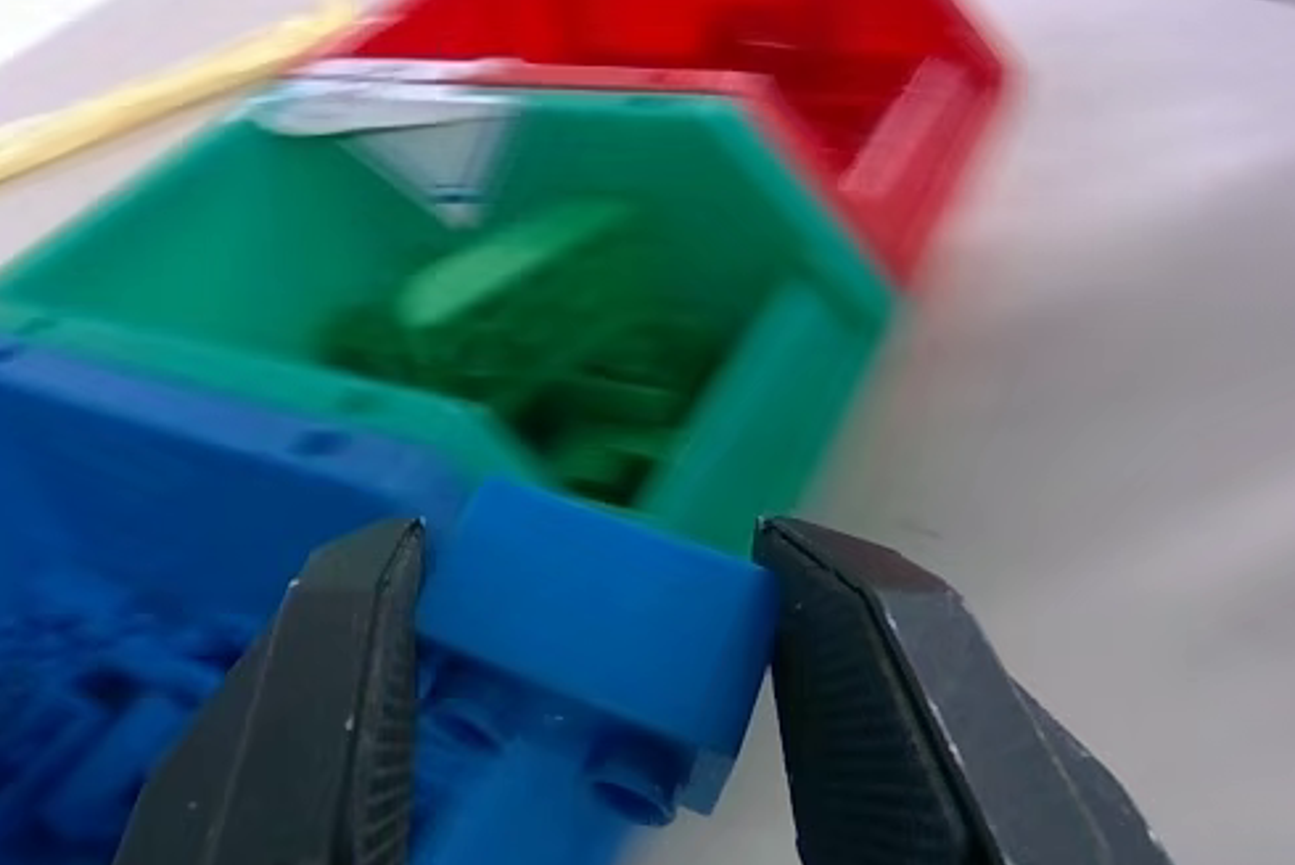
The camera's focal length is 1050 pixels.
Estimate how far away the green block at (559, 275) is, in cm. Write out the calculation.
Physical span ≈ 17.8 cm
Opposite edges: (162, 160), (865, 364)
Apparent span = √((865 − 162)² + (364 − 160)²) = 732 px
Depth = focal length × physical span / apparent span = 1050 × 17.8 / 732 = 25.5 cm
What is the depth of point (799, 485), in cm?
21.7
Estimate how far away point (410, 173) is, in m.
0.278
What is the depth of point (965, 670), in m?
0.069
